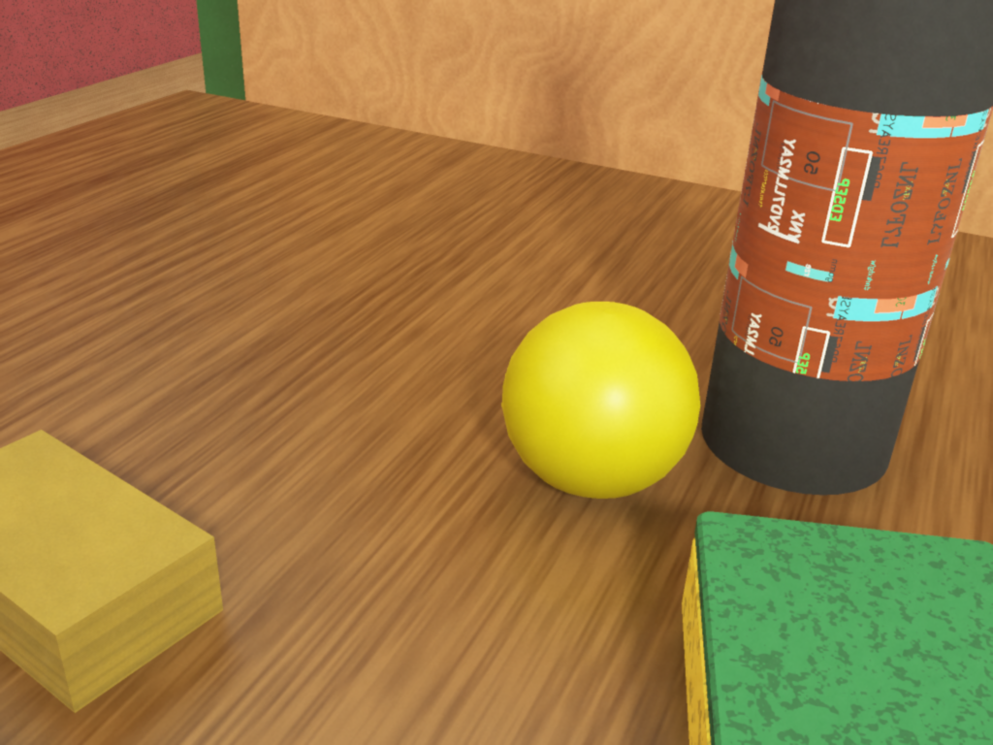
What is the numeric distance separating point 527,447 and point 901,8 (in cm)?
14.3

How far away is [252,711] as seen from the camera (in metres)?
0.223

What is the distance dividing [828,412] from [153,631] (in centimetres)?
19.0

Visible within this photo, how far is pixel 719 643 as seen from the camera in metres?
0.206

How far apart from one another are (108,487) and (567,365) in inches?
4.79

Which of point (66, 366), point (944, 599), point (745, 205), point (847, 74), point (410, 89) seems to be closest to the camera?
point (944, 599)

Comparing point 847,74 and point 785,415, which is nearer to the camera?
point 847,74

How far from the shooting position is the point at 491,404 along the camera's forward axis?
339mm

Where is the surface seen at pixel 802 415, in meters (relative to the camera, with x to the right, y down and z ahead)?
(0.089, 0.013, 0.290)

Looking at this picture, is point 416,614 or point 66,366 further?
point 66,366

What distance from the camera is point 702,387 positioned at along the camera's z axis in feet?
1.164

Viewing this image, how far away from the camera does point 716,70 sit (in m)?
0.588

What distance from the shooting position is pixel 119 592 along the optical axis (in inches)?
8.69

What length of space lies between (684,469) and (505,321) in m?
0.110

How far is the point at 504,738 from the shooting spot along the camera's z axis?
219 mm

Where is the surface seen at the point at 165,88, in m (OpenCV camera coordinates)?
(-1.078, -0.924, 3.259)

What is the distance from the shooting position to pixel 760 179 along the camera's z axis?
27.5 cm
